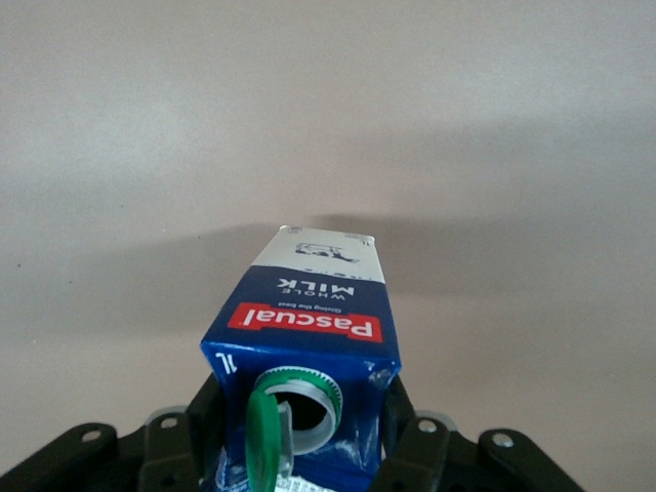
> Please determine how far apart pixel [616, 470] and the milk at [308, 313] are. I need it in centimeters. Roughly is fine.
About 54 cm
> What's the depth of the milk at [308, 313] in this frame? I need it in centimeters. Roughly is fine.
About 16 cm
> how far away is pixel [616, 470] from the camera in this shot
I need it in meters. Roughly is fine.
About 0.48 m
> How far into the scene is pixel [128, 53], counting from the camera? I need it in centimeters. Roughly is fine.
About 33 cm
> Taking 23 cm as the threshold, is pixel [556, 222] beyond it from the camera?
Yep
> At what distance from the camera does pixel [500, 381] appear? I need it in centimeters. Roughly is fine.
About 44 cm
